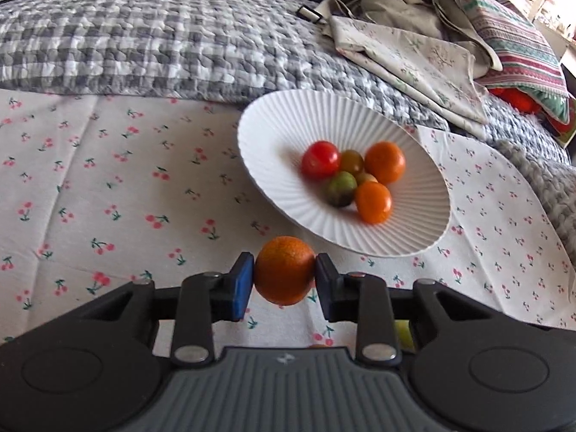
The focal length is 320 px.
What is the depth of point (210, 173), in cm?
27.7
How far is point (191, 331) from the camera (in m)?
0.069
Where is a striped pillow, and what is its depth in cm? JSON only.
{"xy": [532, 70], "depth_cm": 53.5}
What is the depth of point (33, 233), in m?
0.181
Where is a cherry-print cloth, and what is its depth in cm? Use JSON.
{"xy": [71, 197], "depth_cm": 21.4}
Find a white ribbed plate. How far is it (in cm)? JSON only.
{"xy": [283, 122], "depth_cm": 31.7}
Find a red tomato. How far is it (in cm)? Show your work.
Location: (321, 159)
Edge pixels: (302, 160), (339, 160)
Apparent size = 339 - 302 = 37 px
Physical size ≈ 3.5 cm
Distance = focal length * physical size / apparent size = 320 * 3.5 / 37 = 30.3 cm
